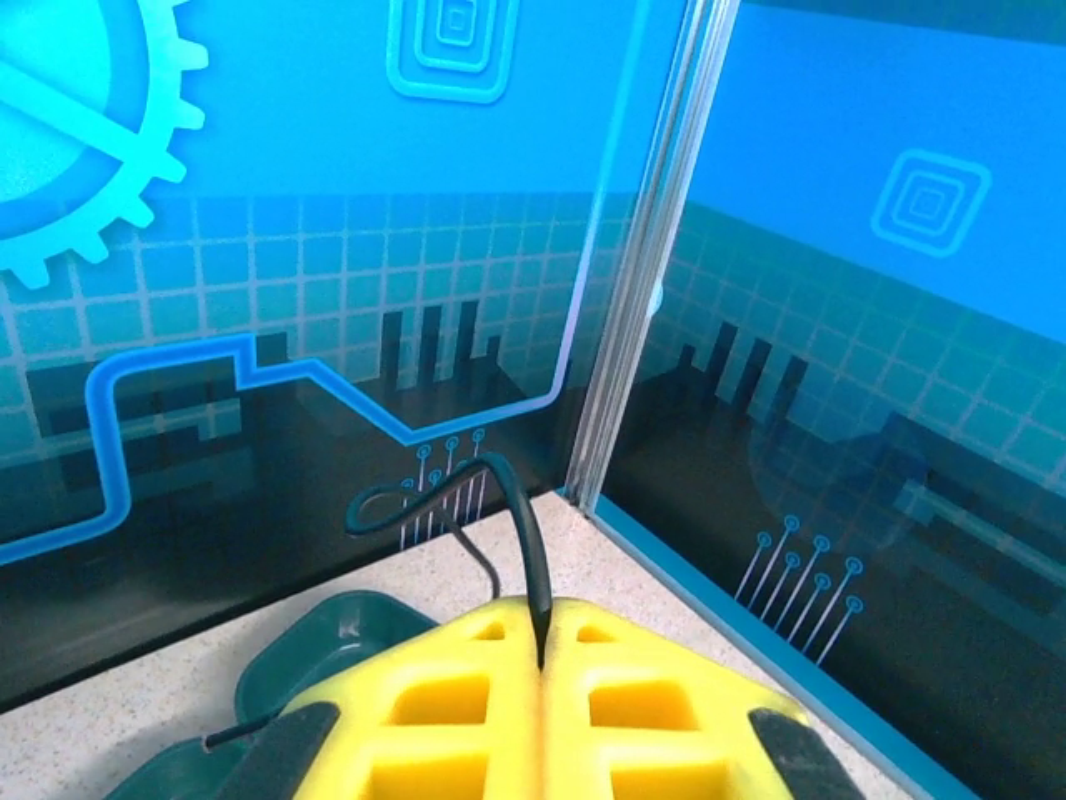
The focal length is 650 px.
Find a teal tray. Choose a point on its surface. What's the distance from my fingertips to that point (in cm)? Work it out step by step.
Where the fingertips would meet: pixel (541, 637), depth ≈ 9.3 cm
Teal tray: pixel (350, 625), depth ≈ 60.2 cm
Ahead = object depth − fingertip depth = 60.2 − 9.3 = 50.9 cm
Right of the fingertips ≈ -17.1 cm
Down from the fingertips ≈ 17.7 cm
Straight-line distance = √(ahead² + right² + down²) = √(50.9² + (-17.1)² + 17.7²) = 56.5 cm
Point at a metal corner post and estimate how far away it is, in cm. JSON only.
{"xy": [708, 42], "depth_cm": 62.5}
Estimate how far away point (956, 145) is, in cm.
51.5
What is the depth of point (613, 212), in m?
0.708
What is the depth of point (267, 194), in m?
0.467
